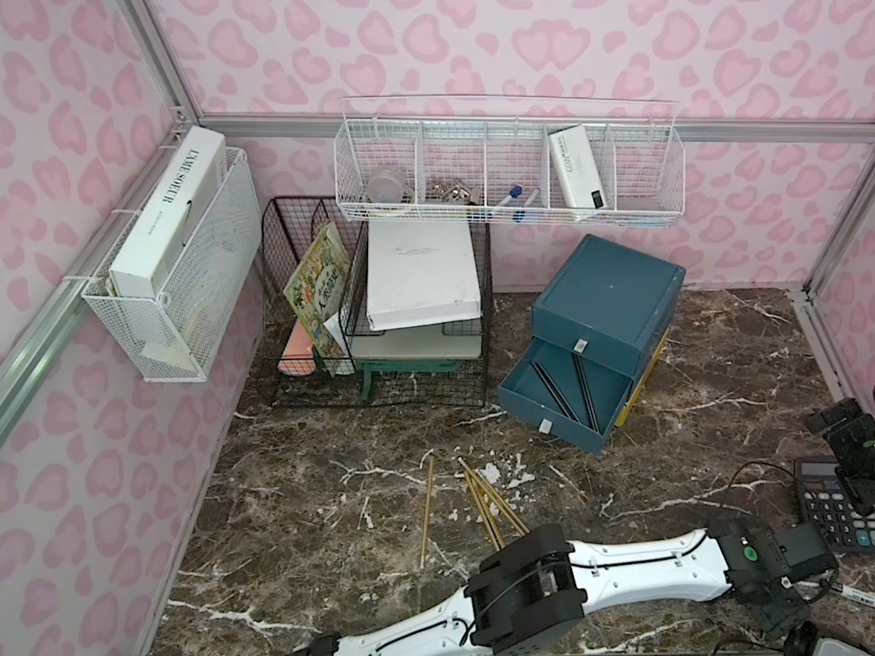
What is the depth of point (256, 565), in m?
0.867
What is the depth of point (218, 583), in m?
0.853
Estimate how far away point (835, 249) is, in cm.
115.5
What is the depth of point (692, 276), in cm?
124.3
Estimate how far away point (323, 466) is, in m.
0.974
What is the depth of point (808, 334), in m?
1.173
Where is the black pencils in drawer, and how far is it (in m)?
(560, 401), 0.951 m
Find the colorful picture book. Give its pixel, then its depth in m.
(315, 291), 1.000 m
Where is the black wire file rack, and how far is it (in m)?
(357, 312), 0.949 m
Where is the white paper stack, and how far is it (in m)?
(422, 276), 0.907 m
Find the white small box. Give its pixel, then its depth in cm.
(571, 146), 92.6 cm
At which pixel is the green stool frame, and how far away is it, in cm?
(366, 367), 97.7 cm
